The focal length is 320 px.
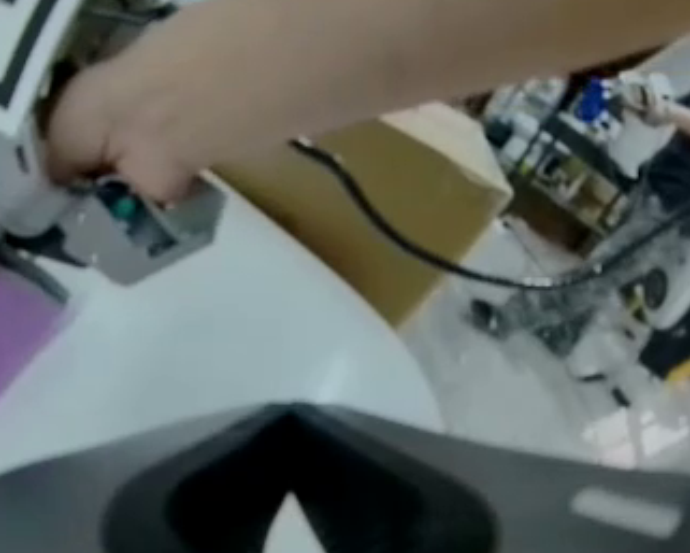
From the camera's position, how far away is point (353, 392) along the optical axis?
31.2 cm

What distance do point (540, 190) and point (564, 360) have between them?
1.426 m

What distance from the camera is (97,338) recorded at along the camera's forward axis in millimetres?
216

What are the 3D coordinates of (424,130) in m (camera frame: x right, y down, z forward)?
(0.119, -0.207, 0.442)

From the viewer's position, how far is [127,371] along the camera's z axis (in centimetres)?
21.6

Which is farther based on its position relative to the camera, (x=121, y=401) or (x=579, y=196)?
(x=579, y=196)

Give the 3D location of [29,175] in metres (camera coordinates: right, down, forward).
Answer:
(-0.116, -0.036, 0.082)

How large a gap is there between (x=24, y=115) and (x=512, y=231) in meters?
2.703

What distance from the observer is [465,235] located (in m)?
0.401

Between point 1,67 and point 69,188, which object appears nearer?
point 1,67

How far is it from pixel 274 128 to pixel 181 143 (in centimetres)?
3.7

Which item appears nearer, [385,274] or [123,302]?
[123,302]

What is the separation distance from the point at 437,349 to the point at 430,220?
0.836 metres

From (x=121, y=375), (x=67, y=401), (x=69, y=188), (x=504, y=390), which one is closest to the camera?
(x=69, y=188)

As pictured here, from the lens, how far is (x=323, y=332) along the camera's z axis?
34.2 centimetres

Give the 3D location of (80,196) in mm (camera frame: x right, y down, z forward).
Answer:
(-111, -33, 107)

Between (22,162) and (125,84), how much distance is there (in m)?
0.051

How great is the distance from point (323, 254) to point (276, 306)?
15.4 cm

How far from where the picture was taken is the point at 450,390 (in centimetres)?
104.1

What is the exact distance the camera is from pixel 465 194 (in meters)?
0.373

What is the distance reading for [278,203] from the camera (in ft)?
1.447

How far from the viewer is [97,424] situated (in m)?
0.181

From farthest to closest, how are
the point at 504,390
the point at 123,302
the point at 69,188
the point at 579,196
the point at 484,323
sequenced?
1. the point at 579,196
2. the point at 484,323
3. the point at 504,390
4. the point at 123,302
5. the point at 69,188
